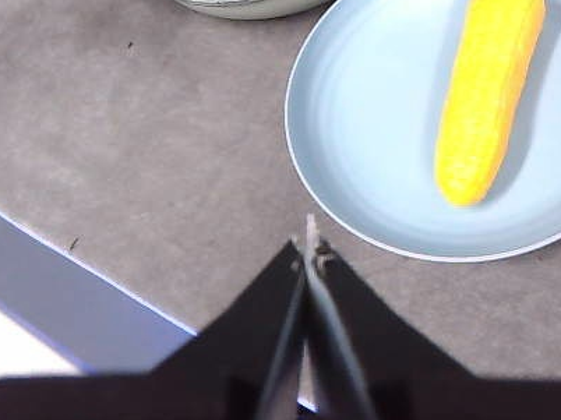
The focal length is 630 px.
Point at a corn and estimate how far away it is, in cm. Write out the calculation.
Position in the image: (487, 87)
Edge pixels: (450, 80), (519, 99)
Span in the image = sqrt((519 - 450)^2 + (99 - 80)^2) = 72 px
Real span ≈ 3.6 cm
Distance = focal length * real span / span in the image = 630 * 3.6 / 72 = 31.5 cm
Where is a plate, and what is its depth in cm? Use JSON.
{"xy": [367, 106], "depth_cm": 37.8}
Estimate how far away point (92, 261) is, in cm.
40.3
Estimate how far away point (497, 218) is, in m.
0.319
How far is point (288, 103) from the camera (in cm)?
37.7
